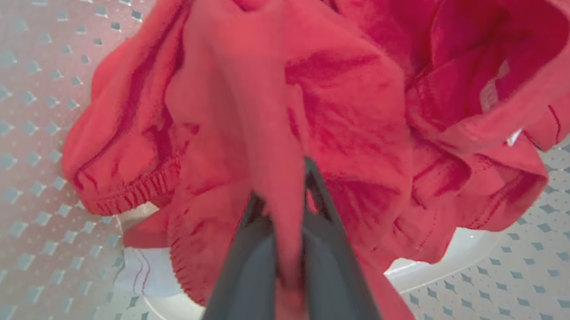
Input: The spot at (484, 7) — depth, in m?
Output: I'd say 0.112 metres.
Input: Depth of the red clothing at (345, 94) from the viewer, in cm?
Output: Around 12.4 centimetres.
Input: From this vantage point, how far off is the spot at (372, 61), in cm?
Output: It's roughly 11.8 centimetres from the lens.
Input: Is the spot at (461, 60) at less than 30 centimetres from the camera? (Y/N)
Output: Y
